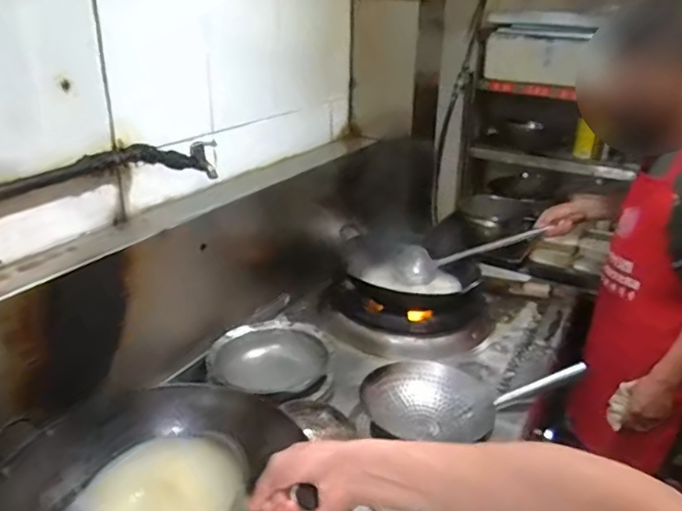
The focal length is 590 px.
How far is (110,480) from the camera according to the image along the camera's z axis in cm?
88.3

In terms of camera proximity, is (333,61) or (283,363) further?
(333,61)

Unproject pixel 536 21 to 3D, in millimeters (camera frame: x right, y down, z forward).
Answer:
(887, -1062, 2616)

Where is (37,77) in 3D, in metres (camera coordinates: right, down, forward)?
(-0.543, -0.320, 1.088)

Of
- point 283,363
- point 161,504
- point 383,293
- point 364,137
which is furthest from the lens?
point 364,137

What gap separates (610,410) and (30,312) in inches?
51.78

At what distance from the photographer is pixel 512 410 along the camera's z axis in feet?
4.521

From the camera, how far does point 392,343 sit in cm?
167.2

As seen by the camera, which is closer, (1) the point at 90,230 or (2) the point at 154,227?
(1) the point at 90,230

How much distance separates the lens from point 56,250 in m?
1.143

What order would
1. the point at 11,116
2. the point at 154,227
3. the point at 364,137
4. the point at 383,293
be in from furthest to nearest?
the point at 364,137
the point at 383,293
the point at 154,227
the point at 11,116

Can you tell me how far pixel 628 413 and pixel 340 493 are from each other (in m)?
1.131

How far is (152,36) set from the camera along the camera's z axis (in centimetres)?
135.1

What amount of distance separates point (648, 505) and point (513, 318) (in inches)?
61.15

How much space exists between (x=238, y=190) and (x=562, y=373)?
38.33 inches

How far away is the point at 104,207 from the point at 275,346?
532mm

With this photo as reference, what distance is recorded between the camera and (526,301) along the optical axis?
202.0cm

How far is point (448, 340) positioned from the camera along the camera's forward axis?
5.418ft

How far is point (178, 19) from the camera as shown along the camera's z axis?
136.2 cm

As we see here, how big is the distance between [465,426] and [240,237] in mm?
799

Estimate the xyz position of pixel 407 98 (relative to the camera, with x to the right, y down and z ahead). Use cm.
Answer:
(24.9, -58.7, 218.6)

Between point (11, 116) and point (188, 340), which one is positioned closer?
point (11, 116)

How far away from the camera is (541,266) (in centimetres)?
222.6
